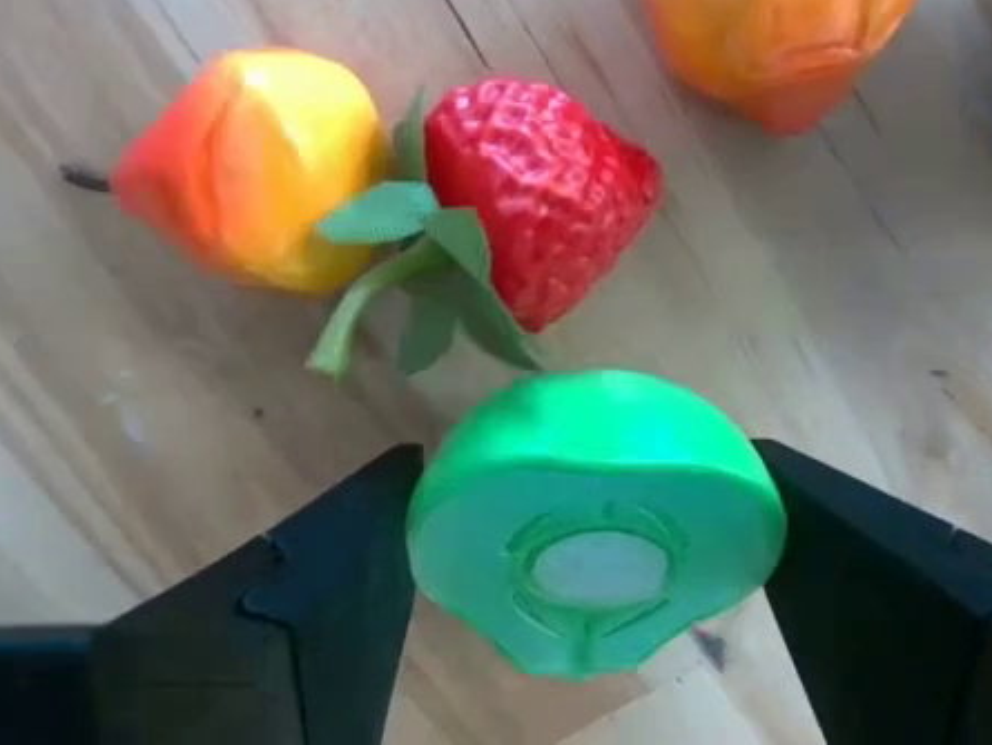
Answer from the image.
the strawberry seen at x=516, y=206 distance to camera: 8.1 centimeters
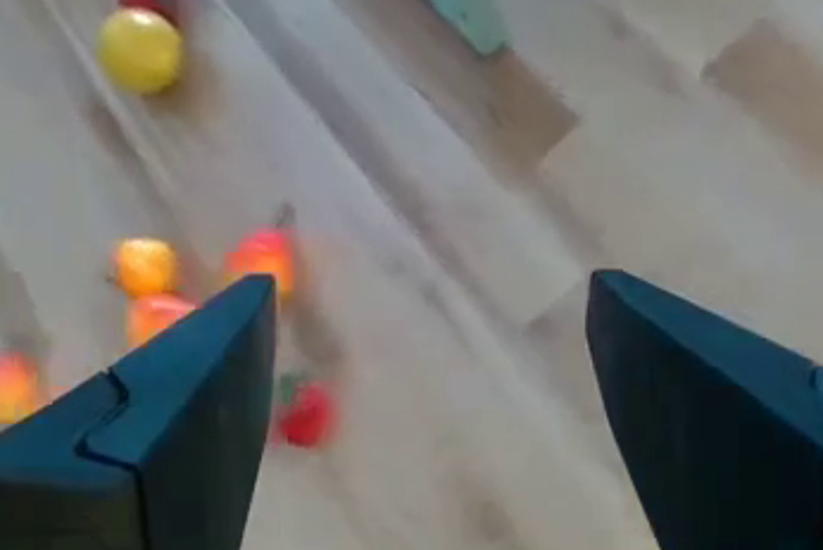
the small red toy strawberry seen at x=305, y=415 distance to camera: 32.1 centimeters
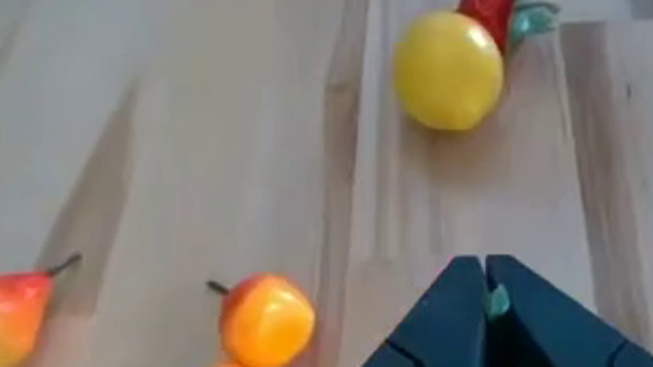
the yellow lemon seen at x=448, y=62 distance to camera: 25.8 centimeters
